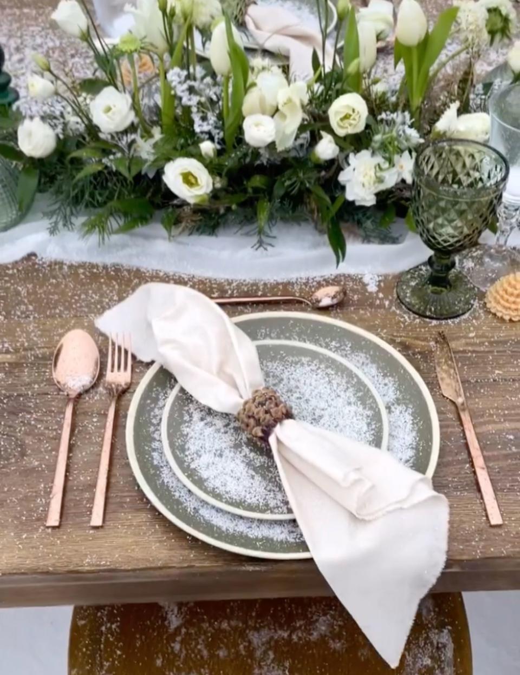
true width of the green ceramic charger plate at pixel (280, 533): 257 mm.
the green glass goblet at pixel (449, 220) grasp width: 76 mm.
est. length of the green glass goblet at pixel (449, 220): 173 mm.
